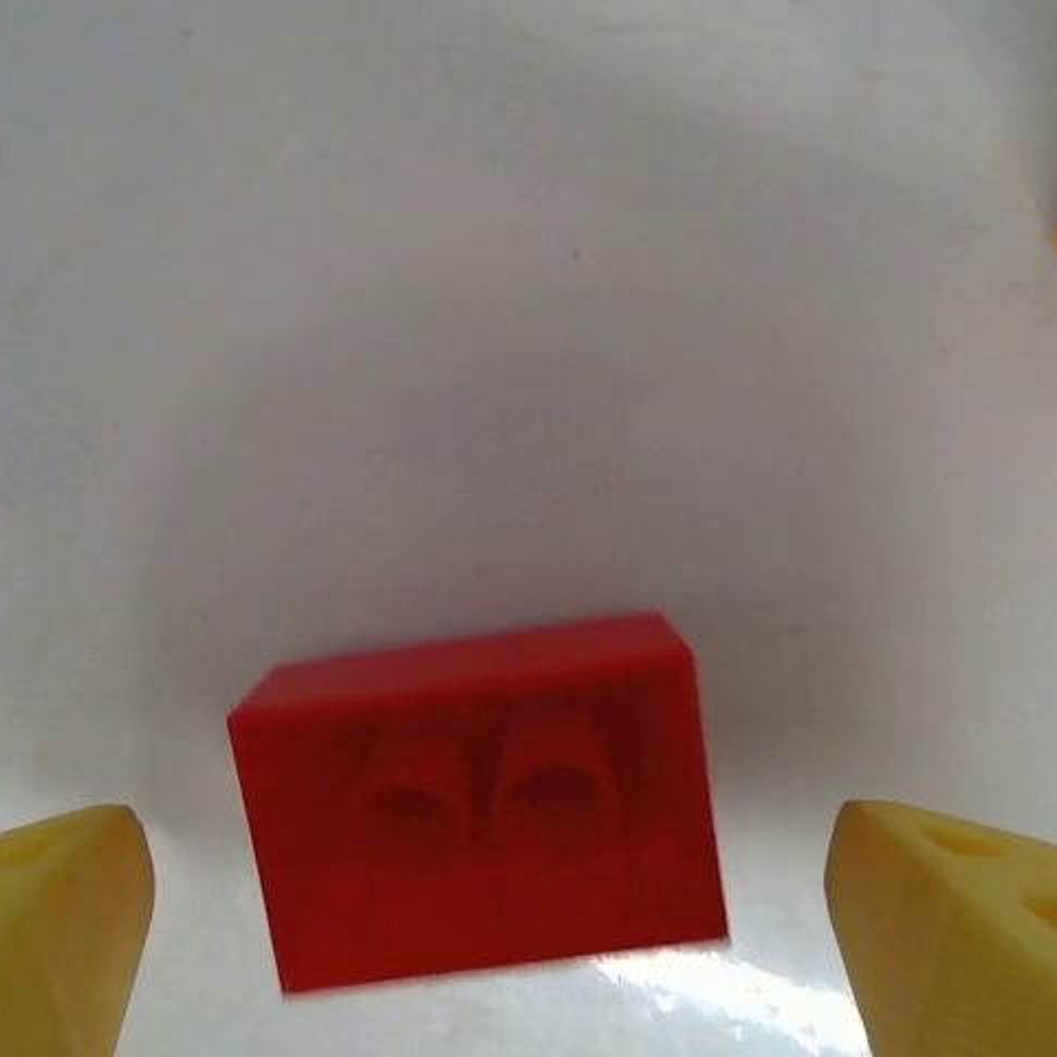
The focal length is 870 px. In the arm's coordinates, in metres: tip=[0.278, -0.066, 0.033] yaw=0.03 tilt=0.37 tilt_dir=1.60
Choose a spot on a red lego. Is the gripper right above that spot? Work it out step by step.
Red lego: at (474, 802)
Spot straight below the gripper: (486, 849)
Gap right in the picture ≈ -0.001 m
Gap up in the picture ≈ 0.006 m
Picture right, in the arm's axes = (cos(yaw), sin(yaw)) = (cos(0.03), sin(0.03)) = (1.000, 0.030)
Picture up, in the arm's axes = (-sin(yaw), cos(yaw)) = (-0.030, 1.000)
Move = gap right × picture right + gap up × picture up = -0.001 × (1.000, 0.030) + 0.006 × (-0.030, 1.000) = (-0.001, 0.006) m
New position = tip + move = (0.278, -0.066) + (-0.001, 0.006) = (0.277, -0.060) m
Length of the move = √((-0.001)² + 0.006²) = 0.006 m
Lined up (within 0.02 m)? 0.006 < 0.02, so yes
